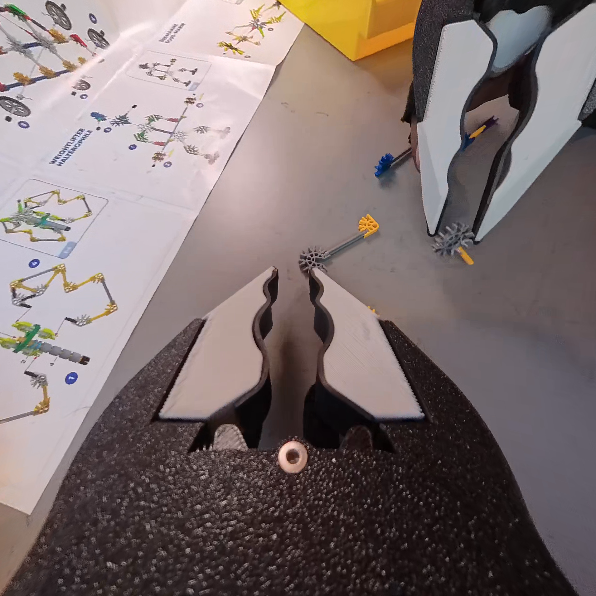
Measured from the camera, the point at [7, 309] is 15.9 centimeters away.
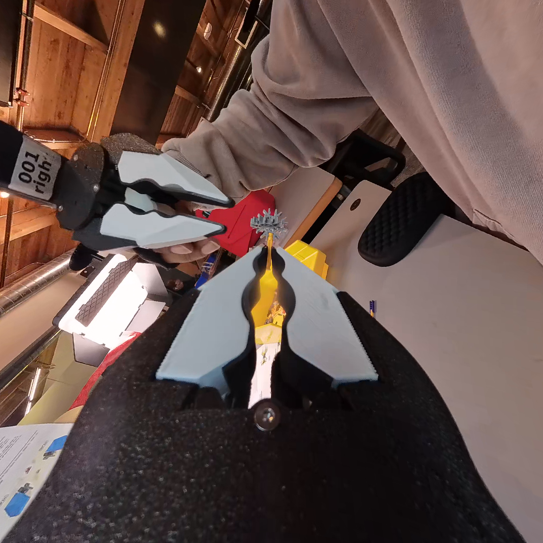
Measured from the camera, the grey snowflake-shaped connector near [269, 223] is 15.7 centimeters away.
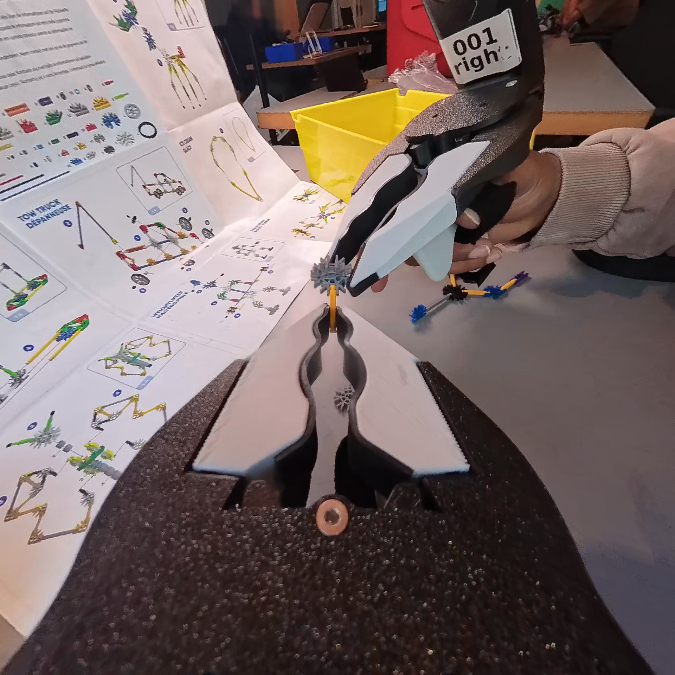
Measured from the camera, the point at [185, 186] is 36.0 centimeters away.
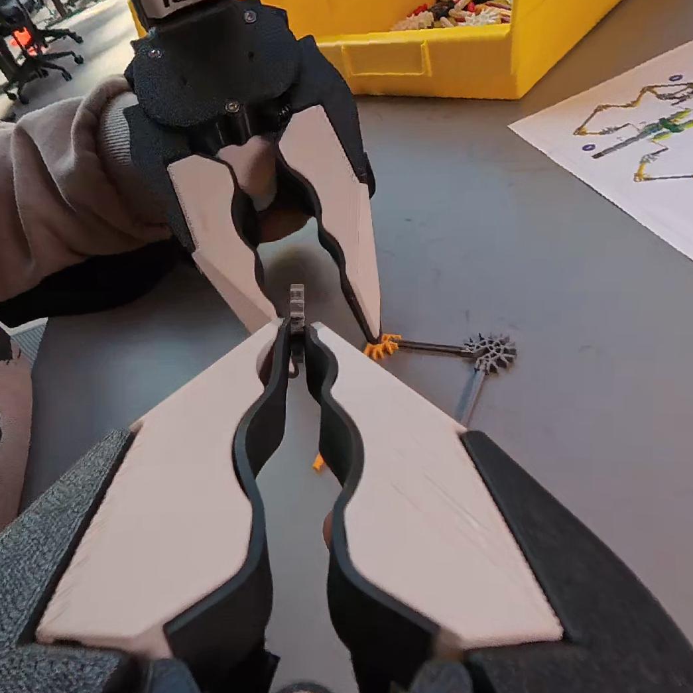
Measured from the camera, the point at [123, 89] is 31.1 centimeters away.
